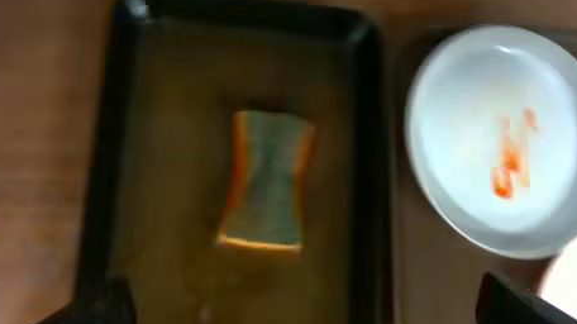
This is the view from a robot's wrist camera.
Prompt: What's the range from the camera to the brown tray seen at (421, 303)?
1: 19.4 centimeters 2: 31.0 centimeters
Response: 2

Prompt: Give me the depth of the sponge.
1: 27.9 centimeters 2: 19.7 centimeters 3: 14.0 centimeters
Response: 1

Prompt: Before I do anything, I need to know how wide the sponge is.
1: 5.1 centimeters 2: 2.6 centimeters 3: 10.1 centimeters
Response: 1

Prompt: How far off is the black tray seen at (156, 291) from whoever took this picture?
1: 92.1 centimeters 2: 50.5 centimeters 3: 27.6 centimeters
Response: 3

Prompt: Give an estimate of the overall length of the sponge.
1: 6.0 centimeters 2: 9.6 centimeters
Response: 2

